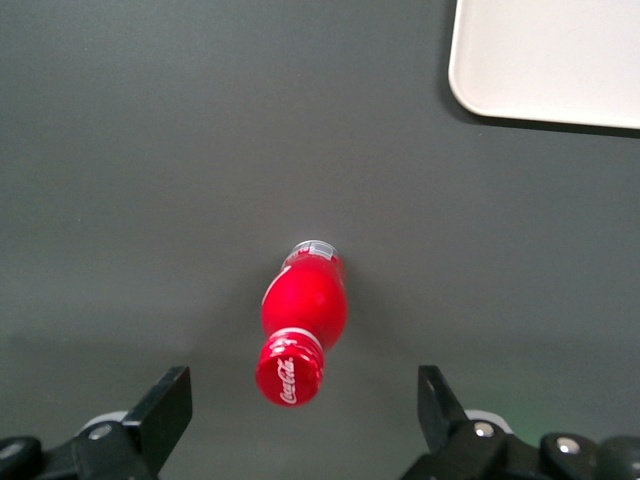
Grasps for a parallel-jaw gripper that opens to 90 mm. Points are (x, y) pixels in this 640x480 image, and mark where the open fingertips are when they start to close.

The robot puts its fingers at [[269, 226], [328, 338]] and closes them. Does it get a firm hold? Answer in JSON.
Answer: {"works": false, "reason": "finger_hits_object"}

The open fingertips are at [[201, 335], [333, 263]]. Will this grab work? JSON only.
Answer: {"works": false, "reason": "slips"}

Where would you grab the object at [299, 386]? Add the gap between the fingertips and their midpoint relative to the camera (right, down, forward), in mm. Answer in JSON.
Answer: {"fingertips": [[242, 338], [344, 355]], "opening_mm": 50, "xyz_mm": [-15, 52, 187]}

